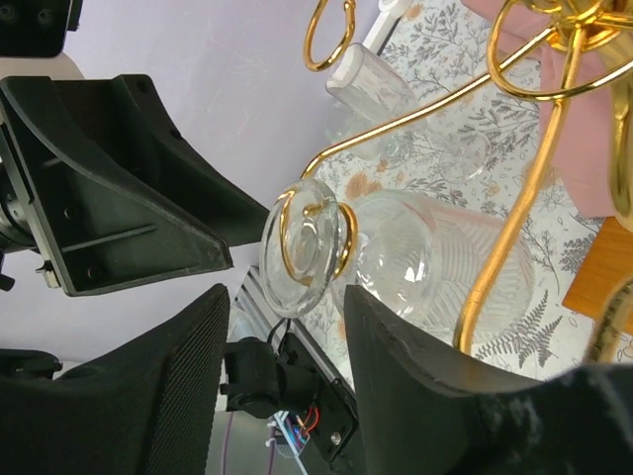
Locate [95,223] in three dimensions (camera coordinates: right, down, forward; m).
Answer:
(-0.102, -0.007, 0.191)

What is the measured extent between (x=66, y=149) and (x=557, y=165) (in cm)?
38.5

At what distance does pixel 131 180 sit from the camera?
0.18 metres

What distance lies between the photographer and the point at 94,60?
58.3 cm

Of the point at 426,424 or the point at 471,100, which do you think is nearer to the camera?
the point at 426,424

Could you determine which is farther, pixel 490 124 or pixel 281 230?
pixel 490 124

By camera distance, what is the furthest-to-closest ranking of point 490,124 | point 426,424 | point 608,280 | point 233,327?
1. point 233,327
2. point 490,124
3. point 608,280
4. point 426,424

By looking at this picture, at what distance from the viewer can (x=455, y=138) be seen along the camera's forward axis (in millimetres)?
559

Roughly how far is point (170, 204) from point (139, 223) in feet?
0.06

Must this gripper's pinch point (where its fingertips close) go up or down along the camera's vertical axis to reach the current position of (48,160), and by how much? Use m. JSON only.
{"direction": "up", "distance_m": 0.054}

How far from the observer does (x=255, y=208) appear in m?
0.20

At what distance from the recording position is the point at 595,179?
37.0 centimetres

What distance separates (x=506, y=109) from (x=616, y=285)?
0.807ft

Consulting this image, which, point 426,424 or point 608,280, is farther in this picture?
point 608,280

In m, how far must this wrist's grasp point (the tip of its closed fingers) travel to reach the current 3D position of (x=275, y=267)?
0.03

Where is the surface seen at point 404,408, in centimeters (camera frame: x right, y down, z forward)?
(1.5, 3.0, 7.6)

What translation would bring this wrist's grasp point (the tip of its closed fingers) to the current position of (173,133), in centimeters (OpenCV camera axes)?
(-6.7, -7.6, 7.8)

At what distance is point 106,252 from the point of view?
0.19 meters

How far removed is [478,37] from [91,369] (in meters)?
0.64

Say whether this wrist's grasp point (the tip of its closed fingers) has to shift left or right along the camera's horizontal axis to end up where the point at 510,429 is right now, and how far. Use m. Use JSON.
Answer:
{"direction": "right", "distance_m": 0.031}

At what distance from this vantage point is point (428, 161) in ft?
1.91

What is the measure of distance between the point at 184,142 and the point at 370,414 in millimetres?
173

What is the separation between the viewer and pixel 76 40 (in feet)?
1.85

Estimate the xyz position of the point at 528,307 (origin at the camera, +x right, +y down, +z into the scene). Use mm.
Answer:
(205, 68, 425)

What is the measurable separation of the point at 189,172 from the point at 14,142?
7.6 cm

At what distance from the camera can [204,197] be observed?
8.38 inches

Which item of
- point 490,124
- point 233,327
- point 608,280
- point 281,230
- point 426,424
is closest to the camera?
point 426,424
